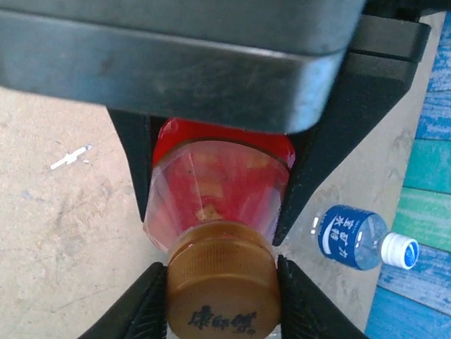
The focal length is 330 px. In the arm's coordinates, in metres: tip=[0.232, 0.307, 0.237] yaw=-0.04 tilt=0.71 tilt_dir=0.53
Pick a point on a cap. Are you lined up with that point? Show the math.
Cap: pixel (223, 294)
Going straight down, the gripper lands at: (222, 278)
Offset right in the image ≈ -0.009 m
Offset up in the image ≈ 0.004 m
Image right, in the arm's axes = (cos(yaw), sin(yaw)) = (cos(-0.04), sin(-0.04)) = (0.999, -0.040)
Image up, in the arm's axes = (-sin(yaw), cos(yaw)) = (0.040, 0.999)
Move = offset right × image right + offset up × image up = -0.009 × (0.999, -0.040) + 0.004 × (0.040, 0.999) = (-0.009, 0.004) m
Goal = tip + move = (0.232, 0.307) + (-0.009, 0.004) = (0.223, 0.311) m
Distance to move = √((-0.009)² + 0.004²) = 0.010 m
Lined up (within 0.02 m)? 0.010 < 0.02, so yes
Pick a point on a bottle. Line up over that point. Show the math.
Bottle: pixel (354, 237)
Going straight down, the gripper lands at: (222, 278)
Offset right in the image ≈ 0.243 m
Offset up in the image ≈ -0.069 m (measured parallel to the ground, though from here the point appears above the landing spot)
Image right, in the arm's axes = (cos(yaw), sin(yaw)) = (cos(-0.04), sin(-0.04)) = (0.999, -0.040)
Image up, in the arm's axes = (-sin(yaw), cos(yaw)) = (0.040, 0.999)
Move = offset right × image right + offset up × image up = 0.243 × (0.999, -0.040) + (-0.069) × (0.040, 0.999) = (0.240, -0.079) m
Goal = tip + move = (0.232, 0.307) + (0.240, -0.079) = (0.472, 0.228) m
Distance to move = √(0.240² + (-0.079)²) = 0.253 m
Lined up before moving (within 0.02 m)? 0.253 ≥ 0.02, so no
